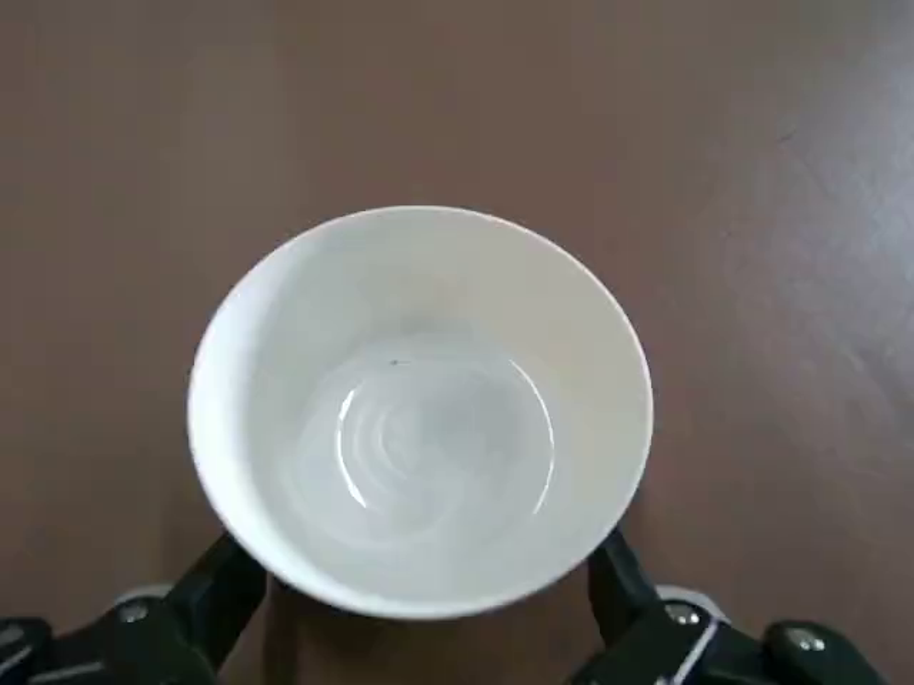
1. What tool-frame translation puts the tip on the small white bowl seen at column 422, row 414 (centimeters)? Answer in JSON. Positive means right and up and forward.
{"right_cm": -0.5, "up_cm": 2.5, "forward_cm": 3.5}
